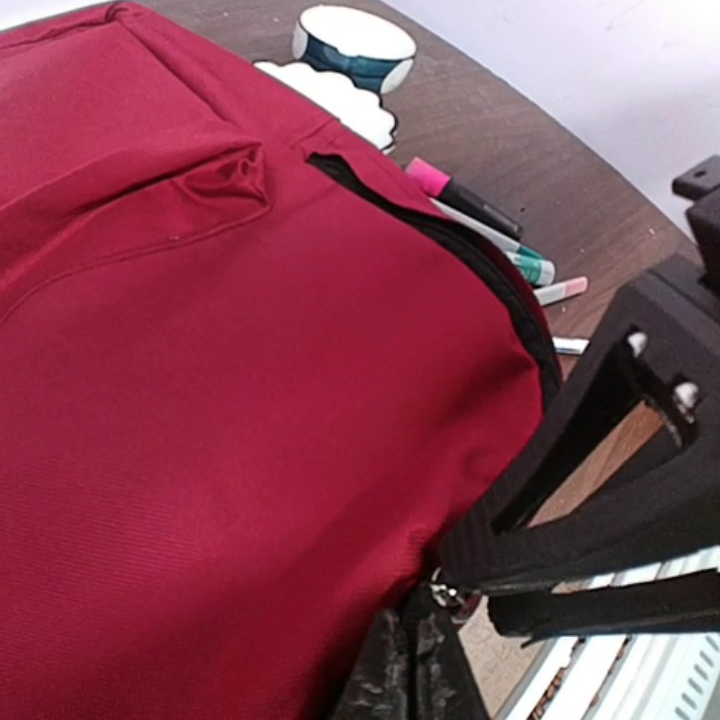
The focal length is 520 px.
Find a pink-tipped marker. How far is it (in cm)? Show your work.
Location: (440, 181)
Edge pixels: (407, 166), (519, 236)
Span in pixels = sqrt((519 - 407)^2 + (236 - 166)^2) = 132 px
Physical span ≈ 10.6 cm
Depth = focal length * physical span / span in pixels = 520 * 10.6 / 132 = 41.8 cm
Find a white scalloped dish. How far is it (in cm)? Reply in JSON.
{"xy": [356, 107], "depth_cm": 36.2}
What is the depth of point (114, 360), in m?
0.148
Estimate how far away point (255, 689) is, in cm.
10.6
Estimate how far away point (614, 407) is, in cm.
10.9
